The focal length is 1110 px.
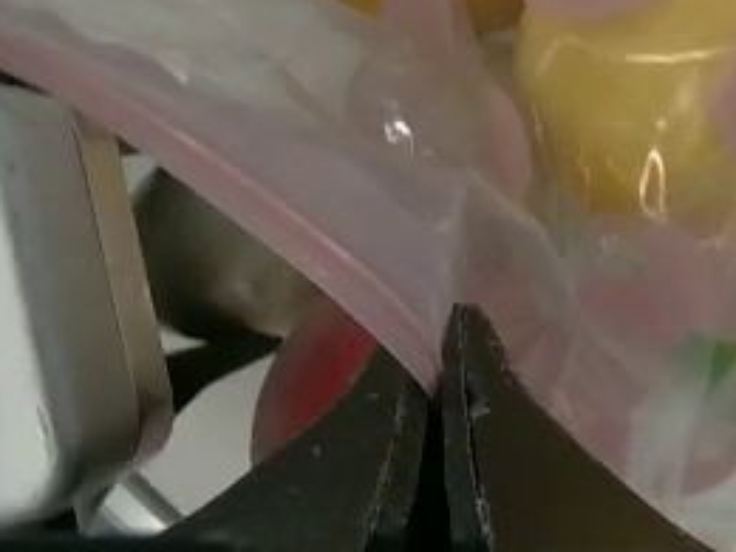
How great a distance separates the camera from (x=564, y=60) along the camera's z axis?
19.7 centimetres

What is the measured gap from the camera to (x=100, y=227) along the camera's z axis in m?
0.12

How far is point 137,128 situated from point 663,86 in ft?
0.34

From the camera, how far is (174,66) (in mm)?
142

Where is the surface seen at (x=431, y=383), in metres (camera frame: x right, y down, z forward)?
(0.007, 0.011, 0.116)

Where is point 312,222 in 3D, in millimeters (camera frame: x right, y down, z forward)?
(-6, -7, 134)

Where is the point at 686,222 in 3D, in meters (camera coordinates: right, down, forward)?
(0.057, -0.010, 0.195)

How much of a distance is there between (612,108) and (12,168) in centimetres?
12.1

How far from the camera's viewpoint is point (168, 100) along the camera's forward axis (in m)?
0.13

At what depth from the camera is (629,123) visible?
194mm

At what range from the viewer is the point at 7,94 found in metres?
0.11

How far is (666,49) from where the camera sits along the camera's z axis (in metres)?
0.19

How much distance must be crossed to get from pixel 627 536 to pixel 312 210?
6.7 centimetres

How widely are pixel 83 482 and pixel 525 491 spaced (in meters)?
0.04

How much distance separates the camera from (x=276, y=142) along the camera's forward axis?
13.9 centimetres

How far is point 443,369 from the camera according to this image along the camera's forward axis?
0.12 m

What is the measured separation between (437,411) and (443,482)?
0.01 metres
